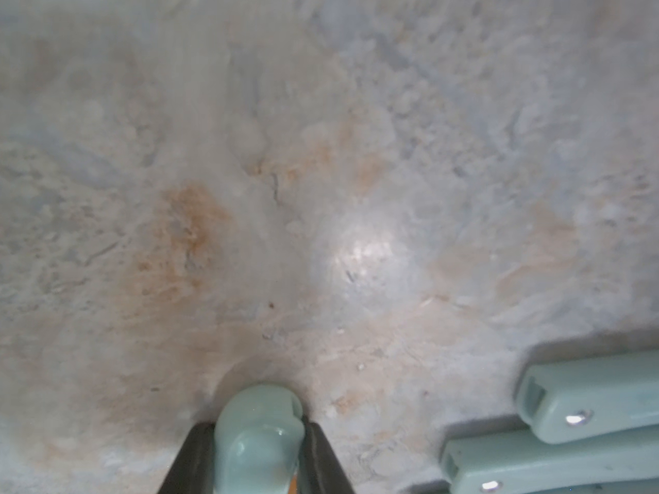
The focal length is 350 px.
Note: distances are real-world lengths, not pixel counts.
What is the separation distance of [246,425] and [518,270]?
0.068 meters

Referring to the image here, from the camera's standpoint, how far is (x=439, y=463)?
11.4 cm

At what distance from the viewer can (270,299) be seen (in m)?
0.072

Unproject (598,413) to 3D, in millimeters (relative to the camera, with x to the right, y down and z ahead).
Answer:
(64, 38, 100)

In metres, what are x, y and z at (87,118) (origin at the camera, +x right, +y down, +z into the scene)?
(-0.038, -0.019, 0.048)

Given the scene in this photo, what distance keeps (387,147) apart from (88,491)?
0.115 m

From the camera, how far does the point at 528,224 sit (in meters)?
0.078

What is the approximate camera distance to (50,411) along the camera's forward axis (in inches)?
2.82

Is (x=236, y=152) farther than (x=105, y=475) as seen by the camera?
No

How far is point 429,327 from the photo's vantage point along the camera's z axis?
0.086 m

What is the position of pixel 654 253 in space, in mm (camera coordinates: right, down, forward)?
(68, 1, 90)

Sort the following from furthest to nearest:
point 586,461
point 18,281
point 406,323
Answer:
point 586,461
point 406,323
point 18,281

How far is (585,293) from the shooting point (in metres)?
0.091

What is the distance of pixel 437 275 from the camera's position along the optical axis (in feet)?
0.259

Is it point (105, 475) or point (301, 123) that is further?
point (105, 475)

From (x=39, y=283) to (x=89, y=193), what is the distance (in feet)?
0.071

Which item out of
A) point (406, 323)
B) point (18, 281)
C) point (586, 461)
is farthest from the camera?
point (586, 461)

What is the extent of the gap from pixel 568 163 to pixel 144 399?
0.100 metres

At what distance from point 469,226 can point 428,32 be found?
35 millimetres

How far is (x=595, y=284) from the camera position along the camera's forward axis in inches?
3.57

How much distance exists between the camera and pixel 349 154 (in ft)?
0.203

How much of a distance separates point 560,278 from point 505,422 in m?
0.046

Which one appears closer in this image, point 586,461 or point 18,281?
point 18,281
